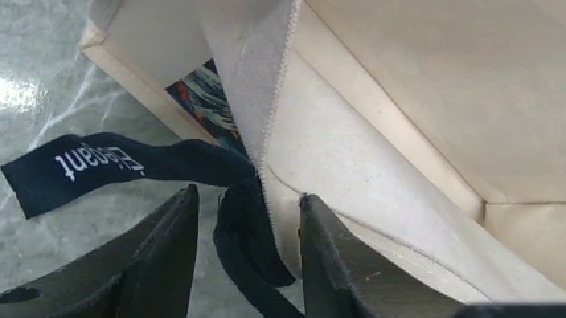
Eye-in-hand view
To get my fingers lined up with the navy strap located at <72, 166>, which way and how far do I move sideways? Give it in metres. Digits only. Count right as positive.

-0.115

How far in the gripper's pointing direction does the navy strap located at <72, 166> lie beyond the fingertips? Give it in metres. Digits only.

0.107

